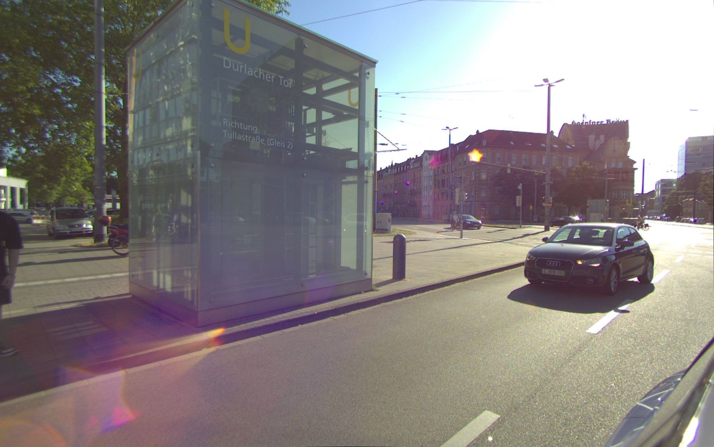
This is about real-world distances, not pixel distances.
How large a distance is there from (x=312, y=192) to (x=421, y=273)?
4113 millimetres

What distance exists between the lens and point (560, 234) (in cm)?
881

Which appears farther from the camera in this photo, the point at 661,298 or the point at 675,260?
the point at 675,260

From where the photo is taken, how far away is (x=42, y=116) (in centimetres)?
1771

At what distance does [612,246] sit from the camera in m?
7.51

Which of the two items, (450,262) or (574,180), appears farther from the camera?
(574,180)

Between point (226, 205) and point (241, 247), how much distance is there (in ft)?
1.93

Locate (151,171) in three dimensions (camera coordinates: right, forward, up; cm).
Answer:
(-315, 578, 72)

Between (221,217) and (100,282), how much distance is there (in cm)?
483

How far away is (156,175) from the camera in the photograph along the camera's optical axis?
5625 mm

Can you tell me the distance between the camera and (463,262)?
11.2m

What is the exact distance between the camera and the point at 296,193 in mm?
5722

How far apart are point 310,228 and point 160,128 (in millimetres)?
2606

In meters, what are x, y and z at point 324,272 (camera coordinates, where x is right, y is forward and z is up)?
(-0.45, 6.11, -0.84)

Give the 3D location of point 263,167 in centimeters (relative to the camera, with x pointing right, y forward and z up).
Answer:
(-127, 527, 70)

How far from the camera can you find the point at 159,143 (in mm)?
5465

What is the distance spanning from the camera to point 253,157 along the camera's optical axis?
5.13 meters

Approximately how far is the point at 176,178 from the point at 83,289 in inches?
162

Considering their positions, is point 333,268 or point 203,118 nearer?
point 203,118

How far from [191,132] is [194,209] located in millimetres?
959

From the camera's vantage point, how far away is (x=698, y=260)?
506 inches

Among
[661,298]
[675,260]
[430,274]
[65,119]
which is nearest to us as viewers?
[661,298]

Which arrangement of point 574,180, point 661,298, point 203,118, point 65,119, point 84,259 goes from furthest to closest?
point 574,180 > point 65,119 > point 84,259 > point 661,298 > point 203,118
